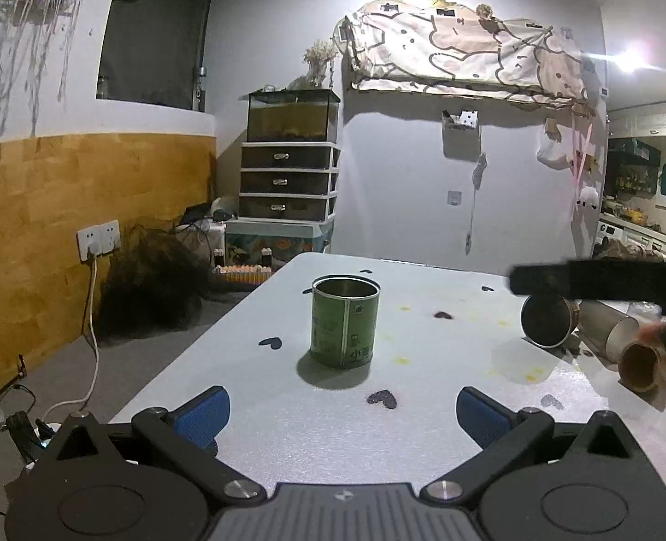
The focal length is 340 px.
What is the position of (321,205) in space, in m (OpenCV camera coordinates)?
(-0.041, -0.222, 1.159)

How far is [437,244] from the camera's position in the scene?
4.337ft

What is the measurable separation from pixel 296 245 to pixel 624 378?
97.7cm

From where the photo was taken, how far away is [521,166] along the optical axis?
116.0 centimetres

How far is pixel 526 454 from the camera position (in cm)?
6.6

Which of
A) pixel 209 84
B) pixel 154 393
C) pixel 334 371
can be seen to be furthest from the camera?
pixel 209 84

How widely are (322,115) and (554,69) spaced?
93.9 cm

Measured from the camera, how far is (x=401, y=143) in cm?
124.5

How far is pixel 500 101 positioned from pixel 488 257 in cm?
63.6

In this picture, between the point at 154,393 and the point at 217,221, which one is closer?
the point at 154,393

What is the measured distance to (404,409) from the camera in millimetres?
294

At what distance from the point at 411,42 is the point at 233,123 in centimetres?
79.7

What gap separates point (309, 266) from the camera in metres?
0.703

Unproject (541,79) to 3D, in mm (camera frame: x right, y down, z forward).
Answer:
(791, -771, 1005)

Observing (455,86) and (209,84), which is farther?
(209,84)

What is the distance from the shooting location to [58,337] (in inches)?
26.27

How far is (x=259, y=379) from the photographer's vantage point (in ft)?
1.081

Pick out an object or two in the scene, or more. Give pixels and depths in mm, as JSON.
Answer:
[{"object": "cup", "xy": [344, 327], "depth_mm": 342}]
